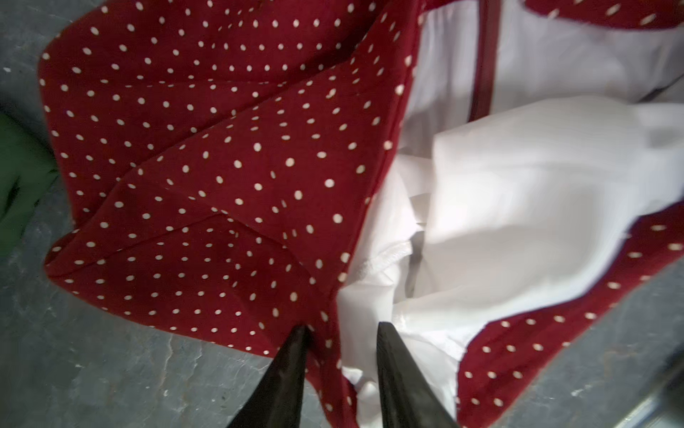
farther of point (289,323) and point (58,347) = point (58,347)
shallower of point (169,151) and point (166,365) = point (169,151)
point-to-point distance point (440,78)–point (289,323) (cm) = 13.8
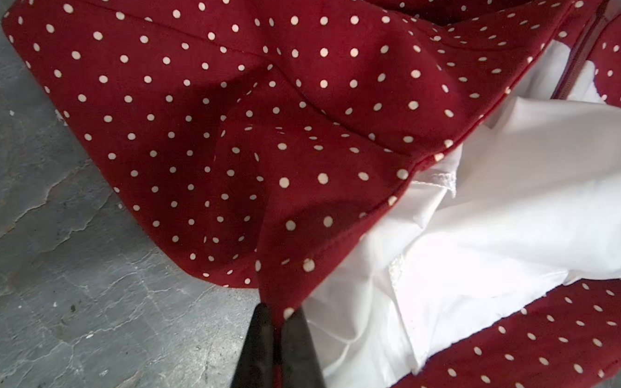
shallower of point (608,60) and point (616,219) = point (616,219)
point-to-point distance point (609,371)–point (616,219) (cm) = 6.6
